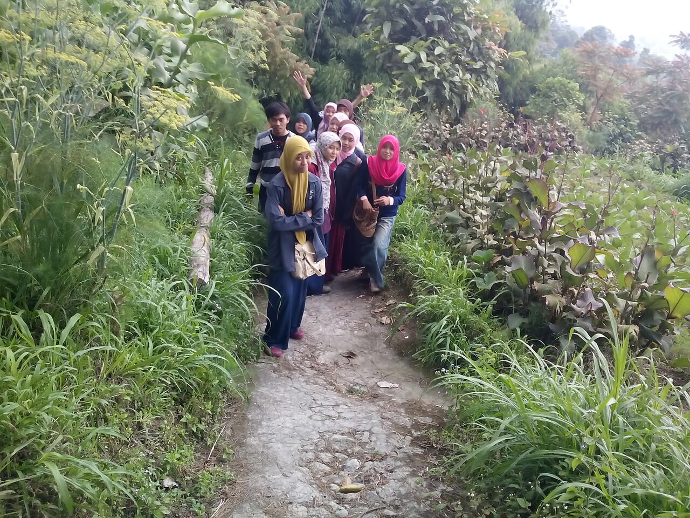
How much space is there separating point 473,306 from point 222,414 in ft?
6.75

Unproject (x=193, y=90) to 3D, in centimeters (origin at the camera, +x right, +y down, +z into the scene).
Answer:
(-142, -158, 486)

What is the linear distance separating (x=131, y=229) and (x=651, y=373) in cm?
291

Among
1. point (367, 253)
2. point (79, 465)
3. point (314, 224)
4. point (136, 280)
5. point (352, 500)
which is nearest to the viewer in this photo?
point (79, 465)

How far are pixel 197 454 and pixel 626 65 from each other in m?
15.5

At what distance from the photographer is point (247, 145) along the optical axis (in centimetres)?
710

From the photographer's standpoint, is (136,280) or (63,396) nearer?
(63,396)

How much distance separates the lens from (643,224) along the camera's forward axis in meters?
6.14

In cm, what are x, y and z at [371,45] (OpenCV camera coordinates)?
(52, -419, 1011)

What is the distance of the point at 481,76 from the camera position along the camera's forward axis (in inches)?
402

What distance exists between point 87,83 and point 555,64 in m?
13.6

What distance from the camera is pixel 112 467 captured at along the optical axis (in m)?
2.14

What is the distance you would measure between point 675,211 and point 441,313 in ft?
11.5

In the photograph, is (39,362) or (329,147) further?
(329,147)

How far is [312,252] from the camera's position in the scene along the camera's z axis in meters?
3.98

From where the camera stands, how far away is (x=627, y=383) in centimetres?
298

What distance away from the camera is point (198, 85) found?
6008 mm

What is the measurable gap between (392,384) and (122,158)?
2332 millimetres

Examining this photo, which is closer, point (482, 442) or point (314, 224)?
point (482, 442)

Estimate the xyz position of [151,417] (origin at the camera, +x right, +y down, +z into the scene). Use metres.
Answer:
(-0.94, 0.77, 2.51)

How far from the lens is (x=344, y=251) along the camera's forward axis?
5512mm

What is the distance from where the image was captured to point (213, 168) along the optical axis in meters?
5.66

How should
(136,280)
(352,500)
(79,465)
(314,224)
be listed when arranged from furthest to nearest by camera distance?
(314,224) → (136,280) → (352,500) → (79,465)
